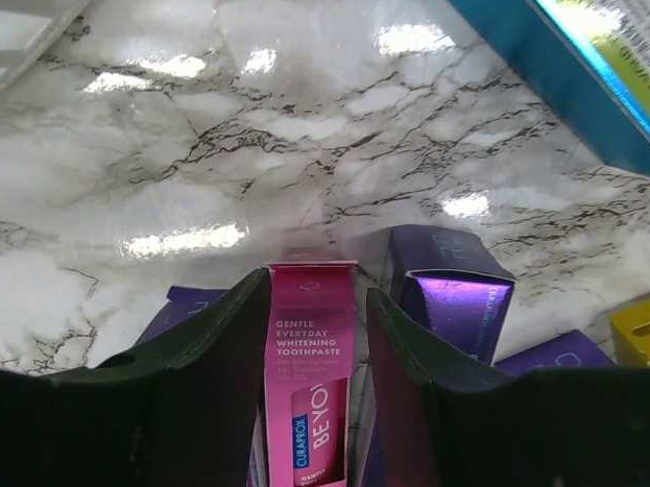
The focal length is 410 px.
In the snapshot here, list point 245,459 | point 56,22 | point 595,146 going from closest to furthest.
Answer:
point 245,459 → point 56,22 → point 595,146

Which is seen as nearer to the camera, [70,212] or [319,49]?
[319,49]

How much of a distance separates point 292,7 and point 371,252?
10.3 centimetres

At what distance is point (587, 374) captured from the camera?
3.3 centimetres

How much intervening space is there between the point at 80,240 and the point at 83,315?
0.04 m

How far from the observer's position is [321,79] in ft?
0.52

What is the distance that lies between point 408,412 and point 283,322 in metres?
0.10

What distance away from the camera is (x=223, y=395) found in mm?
88

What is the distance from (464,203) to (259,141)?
0.09 m

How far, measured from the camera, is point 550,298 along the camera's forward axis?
198mm

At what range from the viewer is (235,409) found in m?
0.10

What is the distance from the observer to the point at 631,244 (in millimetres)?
188

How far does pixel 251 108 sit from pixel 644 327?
0.20m

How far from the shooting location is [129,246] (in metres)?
0.18

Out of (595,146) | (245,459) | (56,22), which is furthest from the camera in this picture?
(595,146)

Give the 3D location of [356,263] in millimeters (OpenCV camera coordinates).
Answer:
(14, 9, 182)

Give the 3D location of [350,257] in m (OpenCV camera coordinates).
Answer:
(0.011, 0.006, 0.186)

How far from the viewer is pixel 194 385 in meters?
0.07

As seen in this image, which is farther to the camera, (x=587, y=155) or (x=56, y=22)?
(x=587, y=155)

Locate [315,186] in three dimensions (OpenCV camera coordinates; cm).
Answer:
(-0.4, -2.4, 17.4)

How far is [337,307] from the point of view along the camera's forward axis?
0.516 ft

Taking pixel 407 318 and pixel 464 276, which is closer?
pixel 407 318

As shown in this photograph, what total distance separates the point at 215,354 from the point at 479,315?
9.6cm
